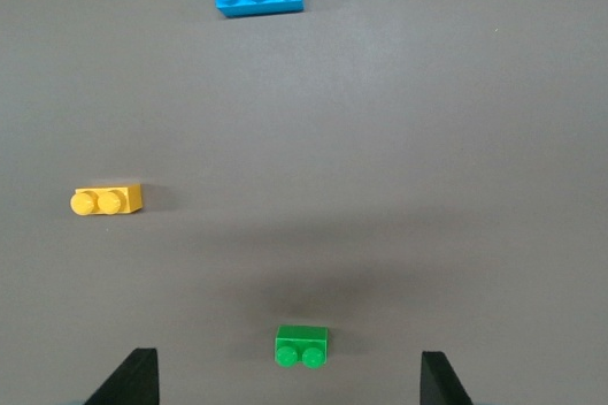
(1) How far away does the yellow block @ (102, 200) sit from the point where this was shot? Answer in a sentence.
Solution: From where the picture was taken, the yellow block @ (102, 200) is about 505 mm away.
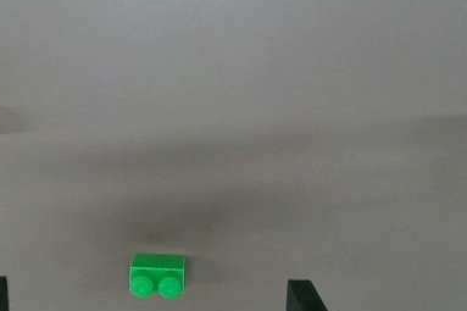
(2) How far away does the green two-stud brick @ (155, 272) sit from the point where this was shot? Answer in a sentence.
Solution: From where the picture was taken, the green two-stud brick @ (155, 272) is about 536 mm away.
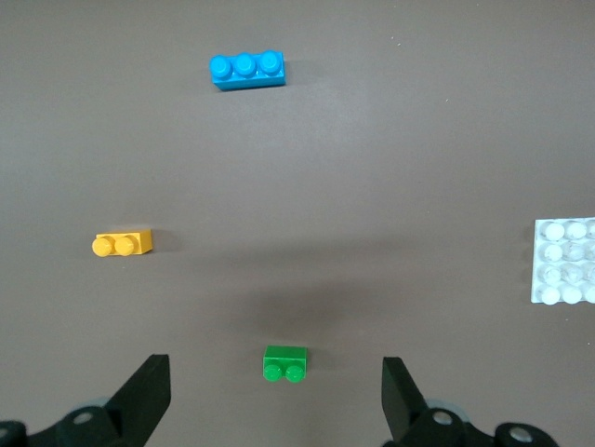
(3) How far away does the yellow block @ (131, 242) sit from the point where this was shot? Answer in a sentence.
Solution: From where the picture was taken, the yellow block @ (131, 242) is about 491 mm away.
